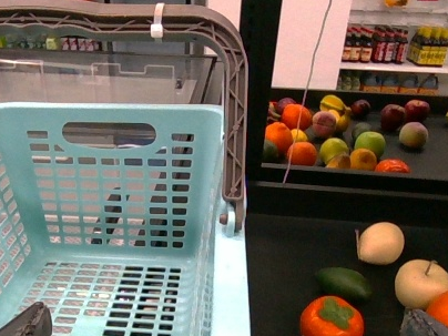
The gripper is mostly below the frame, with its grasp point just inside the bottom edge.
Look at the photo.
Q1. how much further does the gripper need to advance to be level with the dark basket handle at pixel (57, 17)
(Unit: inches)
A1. 9.0 inches

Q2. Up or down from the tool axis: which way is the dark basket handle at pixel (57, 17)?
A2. up

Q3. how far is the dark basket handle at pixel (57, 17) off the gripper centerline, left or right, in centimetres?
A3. left by 8.9 centimetres

